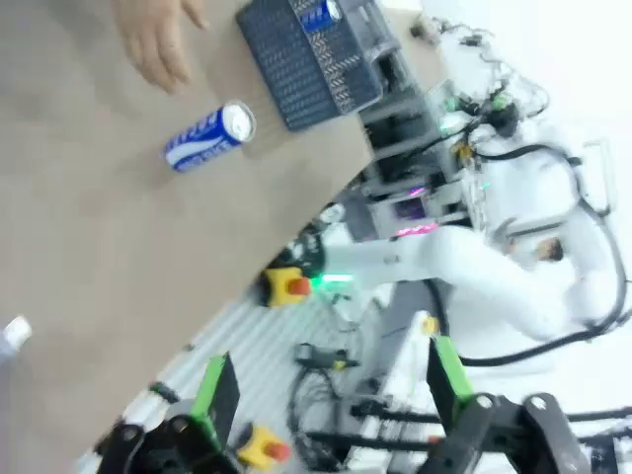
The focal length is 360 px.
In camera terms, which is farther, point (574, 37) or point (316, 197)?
point (574, 37)

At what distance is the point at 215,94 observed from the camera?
21.25 inches

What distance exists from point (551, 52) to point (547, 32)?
0.740 ft

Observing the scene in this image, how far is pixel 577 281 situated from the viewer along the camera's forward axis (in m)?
0.587

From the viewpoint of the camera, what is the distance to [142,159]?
0.427 meters

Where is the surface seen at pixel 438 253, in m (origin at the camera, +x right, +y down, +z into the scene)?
(0.245, 0.020, 0.694)

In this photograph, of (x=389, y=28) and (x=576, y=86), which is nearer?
(x=389, y=28)

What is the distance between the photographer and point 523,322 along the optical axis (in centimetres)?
63.3

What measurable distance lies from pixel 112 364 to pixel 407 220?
259.1 centimetres

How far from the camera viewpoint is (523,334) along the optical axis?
645 mm

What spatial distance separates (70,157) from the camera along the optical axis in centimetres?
34.5

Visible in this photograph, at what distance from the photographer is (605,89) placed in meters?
2.572

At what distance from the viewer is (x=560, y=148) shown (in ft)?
2.255

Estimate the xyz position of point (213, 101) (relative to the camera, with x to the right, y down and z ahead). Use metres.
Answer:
(-0.168, -0.230, 0.536)

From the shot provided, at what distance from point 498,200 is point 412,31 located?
4.551 feet

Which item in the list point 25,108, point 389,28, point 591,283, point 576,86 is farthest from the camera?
point 576,86

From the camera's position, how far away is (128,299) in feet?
1.282

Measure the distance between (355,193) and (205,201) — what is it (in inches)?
85.32

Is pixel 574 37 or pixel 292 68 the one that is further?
pixel 574 37

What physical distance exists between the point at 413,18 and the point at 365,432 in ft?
8.717

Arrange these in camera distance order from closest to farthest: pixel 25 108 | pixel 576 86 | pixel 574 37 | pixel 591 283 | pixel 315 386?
pixel 25 108 → pixel 591 283 → pixel 315 386 → pixel 574 37 → pixel 576 86

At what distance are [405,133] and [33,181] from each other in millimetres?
2658

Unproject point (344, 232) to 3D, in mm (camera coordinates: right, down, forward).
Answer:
(76, -30, 1004)
